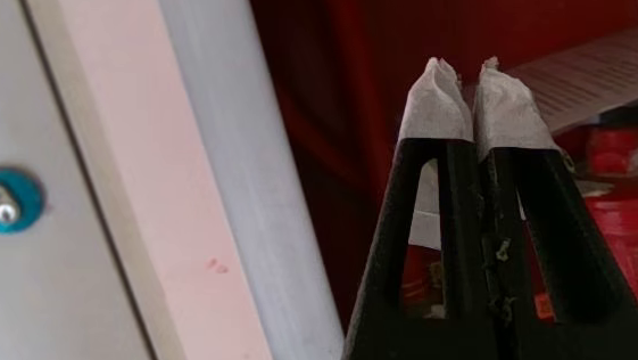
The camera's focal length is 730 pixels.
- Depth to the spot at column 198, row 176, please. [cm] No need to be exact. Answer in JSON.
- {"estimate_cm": 54}
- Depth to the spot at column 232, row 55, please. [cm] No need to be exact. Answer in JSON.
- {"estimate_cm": 32}
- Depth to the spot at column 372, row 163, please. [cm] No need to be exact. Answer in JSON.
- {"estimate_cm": 46}
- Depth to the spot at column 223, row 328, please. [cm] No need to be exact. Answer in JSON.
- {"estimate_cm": 57}
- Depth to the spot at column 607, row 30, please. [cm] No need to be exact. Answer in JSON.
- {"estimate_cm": 51}
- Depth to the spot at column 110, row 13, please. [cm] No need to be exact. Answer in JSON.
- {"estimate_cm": 51}
